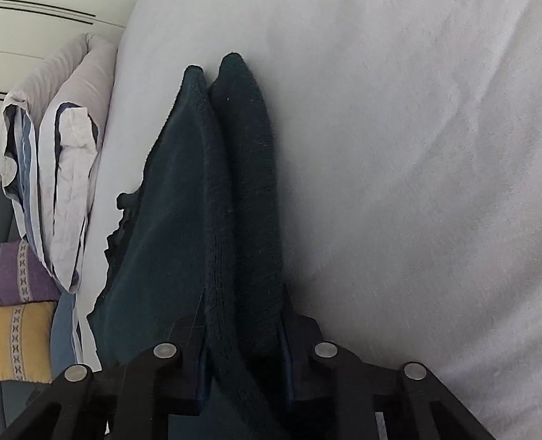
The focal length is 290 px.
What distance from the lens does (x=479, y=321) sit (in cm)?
7.1

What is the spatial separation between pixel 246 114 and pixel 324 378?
0.418 ft

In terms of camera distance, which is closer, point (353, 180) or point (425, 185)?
point (425, 185)

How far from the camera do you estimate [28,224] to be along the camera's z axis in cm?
72.4

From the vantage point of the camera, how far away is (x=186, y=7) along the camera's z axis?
305mm

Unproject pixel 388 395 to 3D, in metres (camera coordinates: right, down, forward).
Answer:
(0.034, 0.048, 0.067)

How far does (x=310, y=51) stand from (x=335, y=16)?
0.02m

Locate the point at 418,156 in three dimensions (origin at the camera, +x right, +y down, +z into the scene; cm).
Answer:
(5.1, -2.2, 9.2)

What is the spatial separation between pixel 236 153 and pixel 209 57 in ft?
0.47

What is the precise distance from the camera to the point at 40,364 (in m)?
0.96

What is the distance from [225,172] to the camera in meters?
0.13

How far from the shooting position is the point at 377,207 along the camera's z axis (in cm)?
10.3

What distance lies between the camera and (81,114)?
542mm

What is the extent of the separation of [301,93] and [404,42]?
59 mm

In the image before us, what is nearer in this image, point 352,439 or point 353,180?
point 352,439

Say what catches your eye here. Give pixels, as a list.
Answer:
- sweater [200, 209]

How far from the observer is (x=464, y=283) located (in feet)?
0.25

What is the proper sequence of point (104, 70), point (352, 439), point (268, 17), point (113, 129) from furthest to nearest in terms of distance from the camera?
point (104, 70) → point (113, 129) → point (268, 17) → point (352, 439)
